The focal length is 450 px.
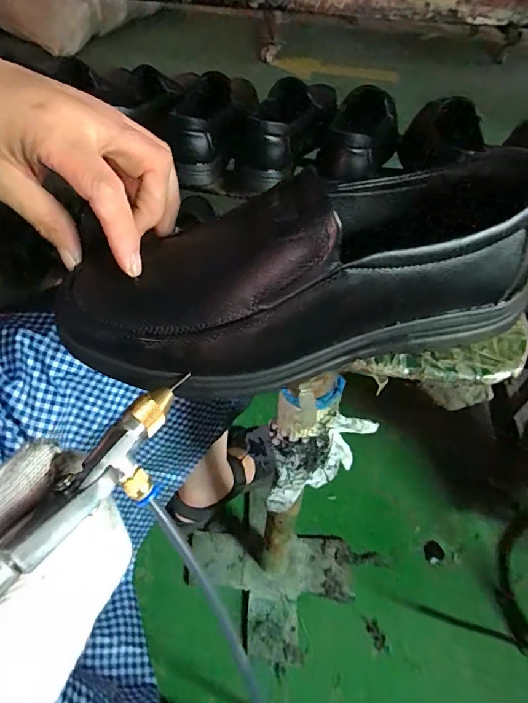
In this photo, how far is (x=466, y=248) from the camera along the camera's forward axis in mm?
216

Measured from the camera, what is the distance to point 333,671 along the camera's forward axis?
75.3cm

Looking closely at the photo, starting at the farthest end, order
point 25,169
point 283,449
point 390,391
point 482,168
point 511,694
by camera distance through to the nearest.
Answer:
point 390,391 → point 511,694 → point 283,449 → point 482,168 → point 25,169

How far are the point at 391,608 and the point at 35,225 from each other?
82.3 centimetres

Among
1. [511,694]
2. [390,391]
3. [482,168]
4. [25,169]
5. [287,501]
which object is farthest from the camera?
[390,391]

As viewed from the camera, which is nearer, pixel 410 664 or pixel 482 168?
pixel 482 168

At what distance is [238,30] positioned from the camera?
474mm

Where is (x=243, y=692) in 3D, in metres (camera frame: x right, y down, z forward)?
(-0.034, 0.473, 0.684)

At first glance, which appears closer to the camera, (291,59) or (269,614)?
(291,59)

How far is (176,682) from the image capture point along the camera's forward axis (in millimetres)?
720

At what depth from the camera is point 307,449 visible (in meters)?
0.402

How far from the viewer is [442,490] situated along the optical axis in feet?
3.085

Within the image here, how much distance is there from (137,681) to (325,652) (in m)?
0.375

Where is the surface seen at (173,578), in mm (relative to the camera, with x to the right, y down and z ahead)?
(-157, 379, 792)

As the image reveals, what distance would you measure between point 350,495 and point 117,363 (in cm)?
77.8

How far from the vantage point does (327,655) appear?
765 mm

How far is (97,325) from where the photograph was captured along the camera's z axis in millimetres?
222

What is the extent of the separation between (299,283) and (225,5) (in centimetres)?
41.0

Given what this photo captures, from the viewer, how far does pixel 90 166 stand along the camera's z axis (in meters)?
0.194

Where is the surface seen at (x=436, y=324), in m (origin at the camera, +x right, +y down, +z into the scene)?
(0.090, -0.016, 0.247)

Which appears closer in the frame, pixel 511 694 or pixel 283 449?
pixel 283 449

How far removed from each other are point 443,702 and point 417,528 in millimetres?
241

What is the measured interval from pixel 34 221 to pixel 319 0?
0.385m
